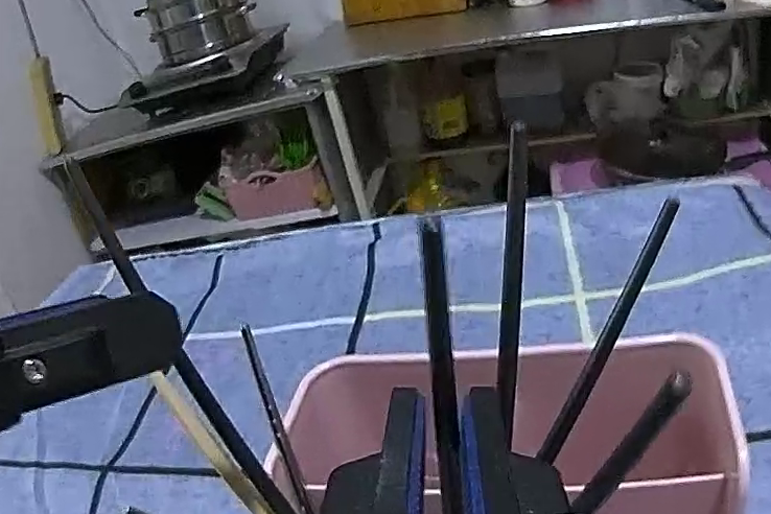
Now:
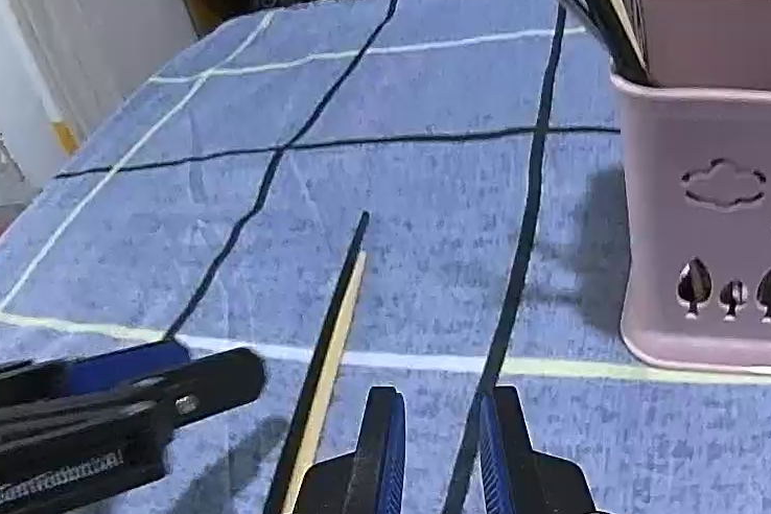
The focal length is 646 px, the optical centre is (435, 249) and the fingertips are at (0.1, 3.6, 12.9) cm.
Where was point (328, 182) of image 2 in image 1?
[142, 512]
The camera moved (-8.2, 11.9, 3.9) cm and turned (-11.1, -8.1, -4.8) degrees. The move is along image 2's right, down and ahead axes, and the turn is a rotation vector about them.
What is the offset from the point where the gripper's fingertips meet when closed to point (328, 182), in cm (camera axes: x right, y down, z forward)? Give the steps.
Same point in image 1: (142, 512)
Lens distortion: too large to triangulate
Depth by eye: about 36.4 cm
Right of the camera = (x - centre x) * depth / focal length = (328 - 435) * 36.4 / 646 = -6.0 cm
Down from the camera = (y - centre y) * depth / focal length = (182 - 249) * 36.4 / 646 = -3.8 cm
From the fingertips = (right, down, depth) - fingertips = (-6.0, -3.8, 36.4) - (0.1, 3.6, 12.9) = (-6.1, -7.4, 23.5) cm
Is that point where the fingertips would close? no
